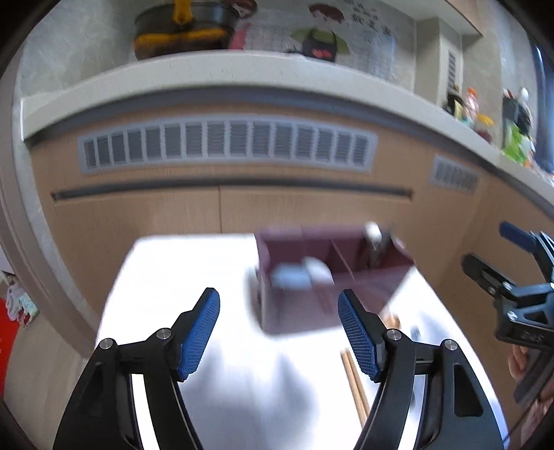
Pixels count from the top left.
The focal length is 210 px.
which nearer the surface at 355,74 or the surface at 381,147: The surface at 355,74.
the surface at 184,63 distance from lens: 210 mm.
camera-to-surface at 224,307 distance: 265 mm.
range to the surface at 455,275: 619 mm.
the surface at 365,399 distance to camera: 166 mm.
